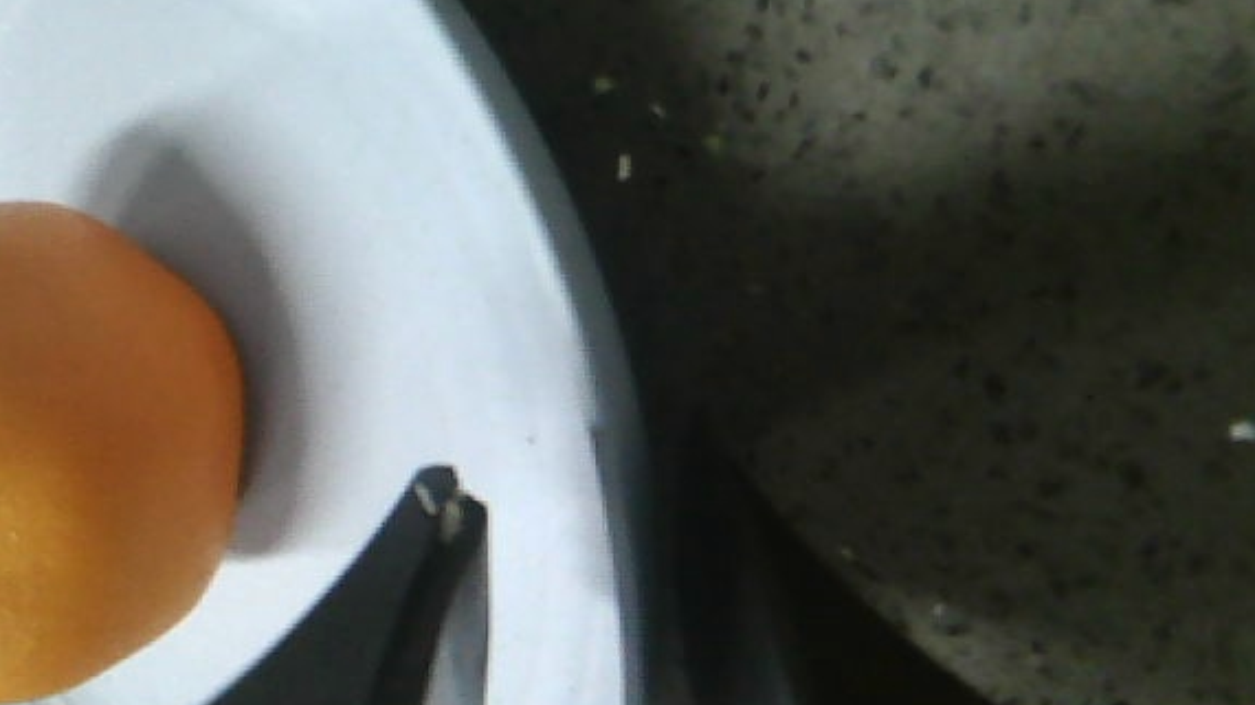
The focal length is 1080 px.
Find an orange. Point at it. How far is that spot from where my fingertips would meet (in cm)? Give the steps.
Where the fingertips would meet: pixel (581, 543), depth ~ 11.7 cm
Orange: pixel (49, 383), depth ~ 14.5 cm
Ahead = object depth - fingertip depth = 14.5 - 11.7 = 2.8 cm
Right of the fingertips ~ -7.0 cm
Down from the fingertips ~ -1.4 cm
Total distance = sqrt(ahead**2 + right**2 + down**2) = sqrt(2.8**2 + (-7.0)**2 + (-1.4)**2) = 7.7 cm
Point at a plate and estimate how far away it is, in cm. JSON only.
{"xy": [143, 14], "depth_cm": 17.9}
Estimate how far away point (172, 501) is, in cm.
15.6
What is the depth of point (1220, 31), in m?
0.099
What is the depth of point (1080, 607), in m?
0.115
